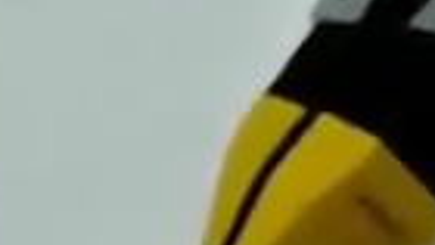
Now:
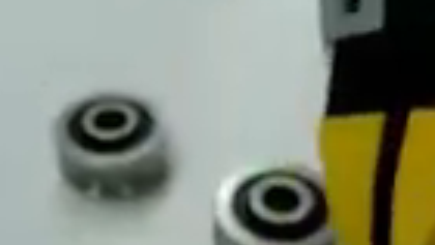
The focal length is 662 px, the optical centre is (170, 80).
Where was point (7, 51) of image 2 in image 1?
[20, 162]
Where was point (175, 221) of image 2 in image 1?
out of view
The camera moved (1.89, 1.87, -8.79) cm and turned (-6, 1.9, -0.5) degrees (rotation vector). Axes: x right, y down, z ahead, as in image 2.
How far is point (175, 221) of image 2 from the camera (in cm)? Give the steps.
Match in image 1: out of view, so can't triangulate
Depth: about 22.5 cm
